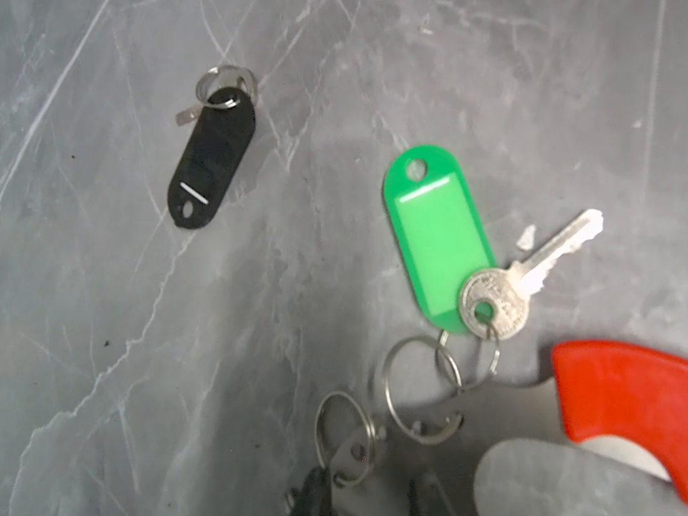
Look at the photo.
Question: To set a block down between the black-fob key seen at (212, 158) and the green-tag key seen at (435, 236) in the image, which side of the black-fob key seen at (212, 158) should it go on, left or right?
Answer: right

Question: If I poke the right side of the black-fob key seen at (212, 158), as seen in the image, does it move closer to the green-tag key seen at (435, 236)?
Answer: no

Question: If y grows downward from the top of the photo, does the black-fob key seen at (212, 158) have a bigger y than the green-tag key seen at (435, 236)?
Answer: no

